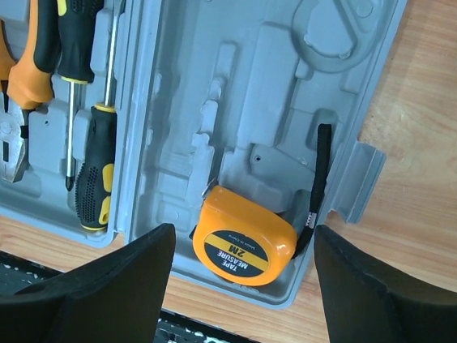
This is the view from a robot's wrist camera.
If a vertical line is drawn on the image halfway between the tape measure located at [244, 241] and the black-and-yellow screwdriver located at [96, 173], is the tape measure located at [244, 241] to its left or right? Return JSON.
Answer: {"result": "right"}
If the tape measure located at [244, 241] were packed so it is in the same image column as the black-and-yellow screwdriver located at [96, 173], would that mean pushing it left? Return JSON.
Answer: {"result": "yes"}
